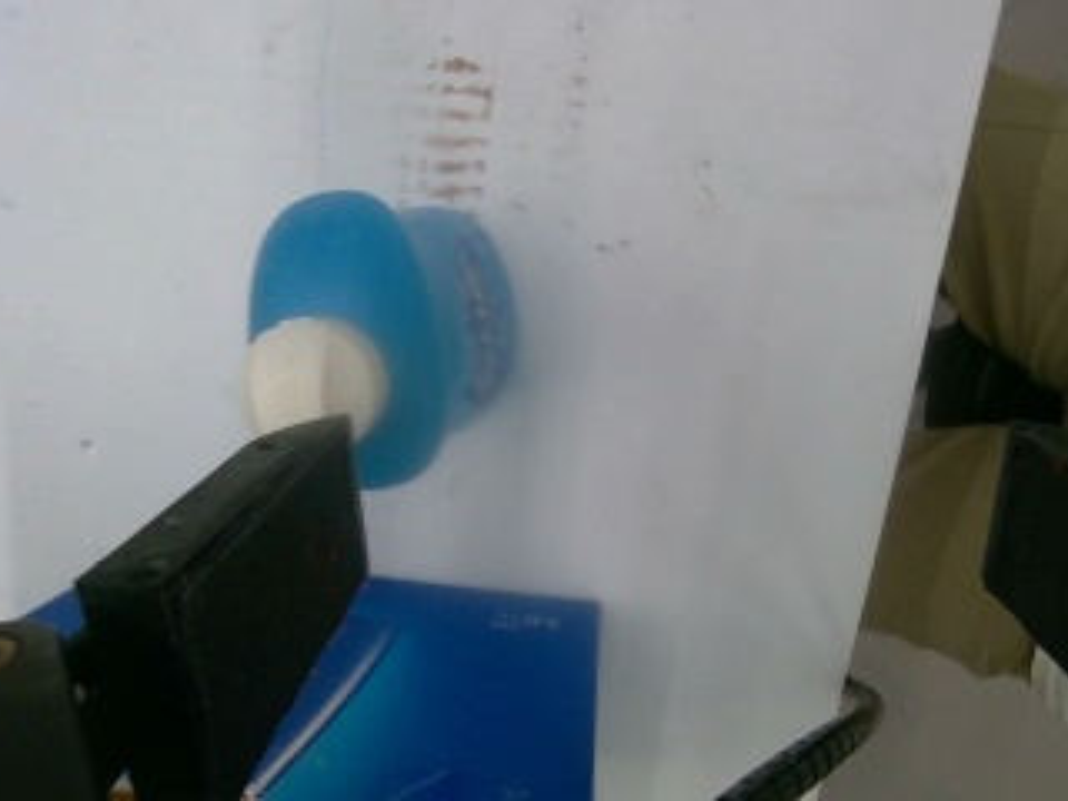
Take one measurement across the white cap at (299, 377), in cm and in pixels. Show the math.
True span: about 3.0 cm
Edge pixels: (248, 377), (385, 377)
Span in pixels = 385 - 248 = 137 px
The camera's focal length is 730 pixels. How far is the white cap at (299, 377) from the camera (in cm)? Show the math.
Depth = focal length * true span / span in pixels = 730 * 3.0 / 137 = 16.0 cm
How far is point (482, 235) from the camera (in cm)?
34.9
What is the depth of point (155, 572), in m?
0.062
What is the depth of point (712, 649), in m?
0.392
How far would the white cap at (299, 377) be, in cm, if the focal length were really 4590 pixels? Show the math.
Depth = focal length * true span / span in pixels = 4590 * 3.0 / 137 = 100.5 cm
